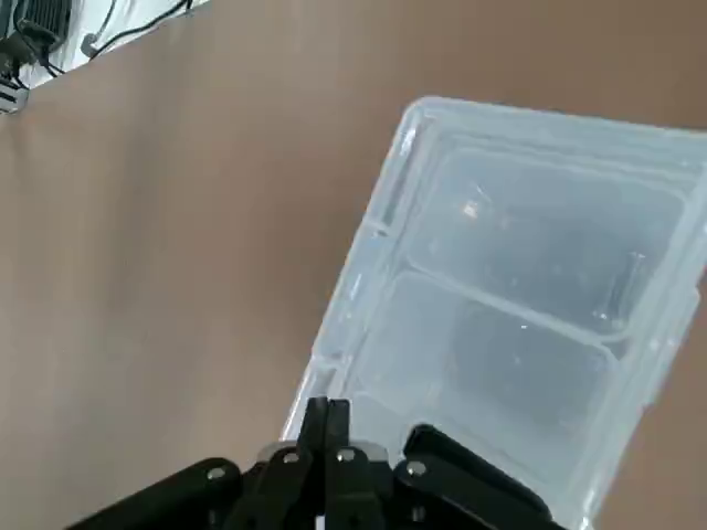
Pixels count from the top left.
From this vantage point, how far off is pixel column 19, row 417?
(A) 56.7 cm
(B) 106.9 cm
A

From this vantage point, how far off is pixel column 534, row 226?
(A) 4.8 cm
(B) 23.0 cm
(C) 50.5 cm
(D) 10.5 cm
B

From this vantage point, how far off is pixel column 61, row 193?
(A) 61.3 cm
(B) 30.9 cm
A

